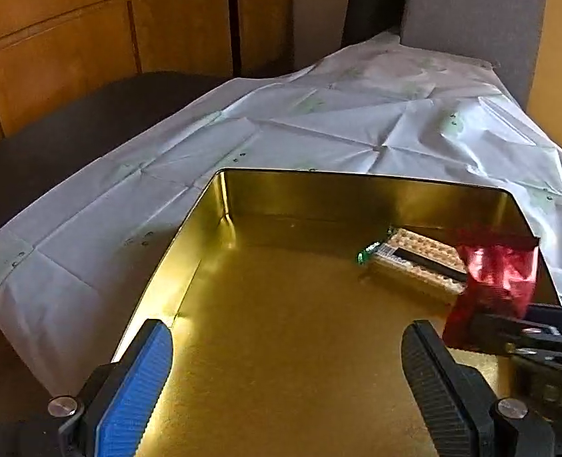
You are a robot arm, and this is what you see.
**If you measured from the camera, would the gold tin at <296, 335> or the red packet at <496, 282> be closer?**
The red packet.

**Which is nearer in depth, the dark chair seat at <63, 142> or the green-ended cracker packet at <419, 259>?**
The green-ended cracker packet.

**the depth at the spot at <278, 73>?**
Around 1446 millimeters.

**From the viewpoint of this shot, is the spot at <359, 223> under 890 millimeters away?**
Yes.

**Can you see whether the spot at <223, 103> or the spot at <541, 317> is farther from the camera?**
The spot at <223, 103>.

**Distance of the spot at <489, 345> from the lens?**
Around 175 millimeters.

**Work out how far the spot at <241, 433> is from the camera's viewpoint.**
Around 232 millimeters.

